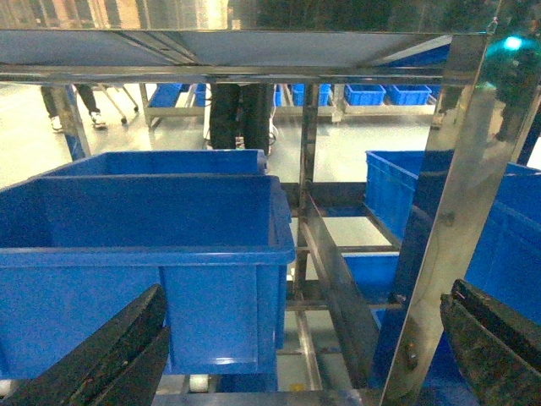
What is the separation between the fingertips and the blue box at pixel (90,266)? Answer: Approx. 328 mm.
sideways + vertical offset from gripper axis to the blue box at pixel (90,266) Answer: Left: 203 mm and down: 160 mm.
